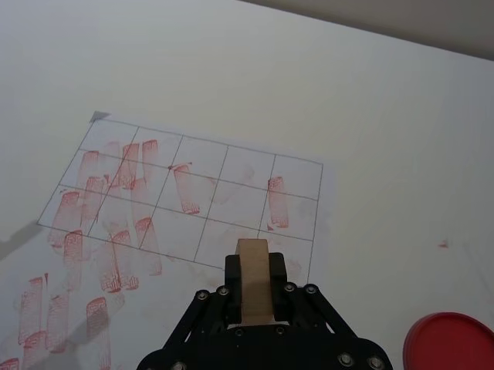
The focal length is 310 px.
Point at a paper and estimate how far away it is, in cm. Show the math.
Location: (147, 212)
Endpoints: (27, 242), (328, 244)
Apparent size = sqrt((328 - 27)**2 + (244 - 242)**2) = 301 px
Real size ~ 22.1 cm
Distance from the camera = focal length * real size / apparent size = 310 * 22.1 / 301 = 22.8 cm
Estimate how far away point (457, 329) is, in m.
0.199
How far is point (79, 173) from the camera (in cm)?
24.6
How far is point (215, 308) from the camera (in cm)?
14.1
